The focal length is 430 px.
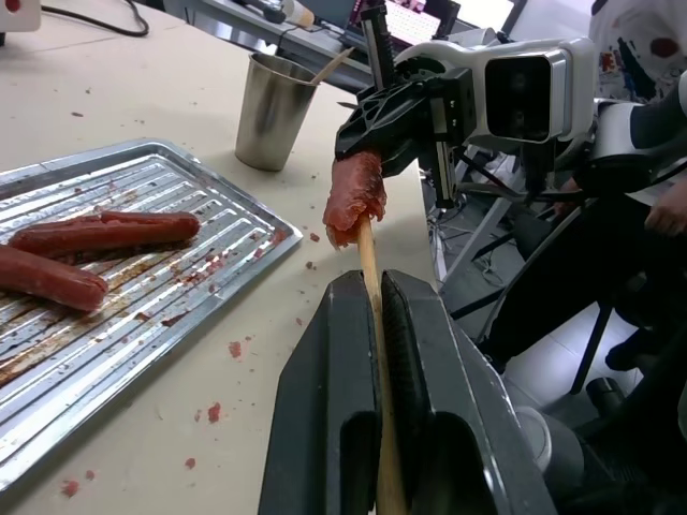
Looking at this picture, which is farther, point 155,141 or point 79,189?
point 155,141

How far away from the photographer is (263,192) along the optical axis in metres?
0.351

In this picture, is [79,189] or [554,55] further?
[79,189]

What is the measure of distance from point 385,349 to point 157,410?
0.134 meters

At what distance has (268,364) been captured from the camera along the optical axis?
21.3 cm

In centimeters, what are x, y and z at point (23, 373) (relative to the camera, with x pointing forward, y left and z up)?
(16.0, 12.1, -4.3)

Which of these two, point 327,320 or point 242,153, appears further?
point 242,153

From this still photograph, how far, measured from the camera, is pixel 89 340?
7.15 inches

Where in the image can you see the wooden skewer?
[367, 269]

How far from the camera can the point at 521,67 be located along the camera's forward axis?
0.201 metres

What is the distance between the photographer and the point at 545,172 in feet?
0.753

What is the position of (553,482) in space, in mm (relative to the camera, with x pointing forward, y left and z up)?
(366, -186, -193)

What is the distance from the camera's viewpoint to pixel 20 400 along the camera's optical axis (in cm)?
15.1

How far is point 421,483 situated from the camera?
63 mm

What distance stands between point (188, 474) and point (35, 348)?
81mm

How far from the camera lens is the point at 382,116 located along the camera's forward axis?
18.9cm

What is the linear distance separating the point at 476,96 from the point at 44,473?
25.1 centimetres

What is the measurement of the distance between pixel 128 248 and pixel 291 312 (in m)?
0.097
